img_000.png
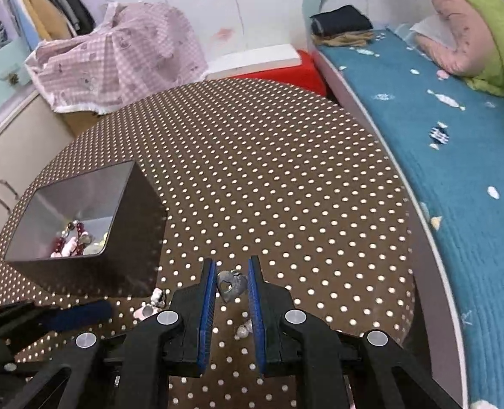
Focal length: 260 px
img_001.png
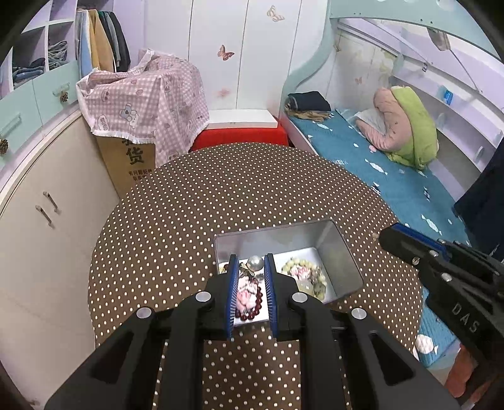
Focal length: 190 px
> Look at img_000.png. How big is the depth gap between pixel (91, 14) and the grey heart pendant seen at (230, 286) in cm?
91.1 cm
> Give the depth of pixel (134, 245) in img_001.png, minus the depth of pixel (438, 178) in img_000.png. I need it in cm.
-30.2 cm
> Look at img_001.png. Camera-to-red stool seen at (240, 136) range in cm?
130.3 cm
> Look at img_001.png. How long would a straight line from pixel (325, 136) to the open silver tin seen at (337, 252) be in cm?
117.2 cm
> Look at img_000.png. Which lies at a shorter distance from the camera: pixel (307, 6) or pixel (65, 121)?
pixel (65, 121)
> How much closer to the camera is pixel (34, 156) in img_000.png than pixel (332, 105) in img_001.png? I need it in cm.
74.8 cm
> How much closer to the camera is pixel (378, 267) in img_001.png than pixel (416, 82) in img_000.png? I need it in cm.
59.7 cm
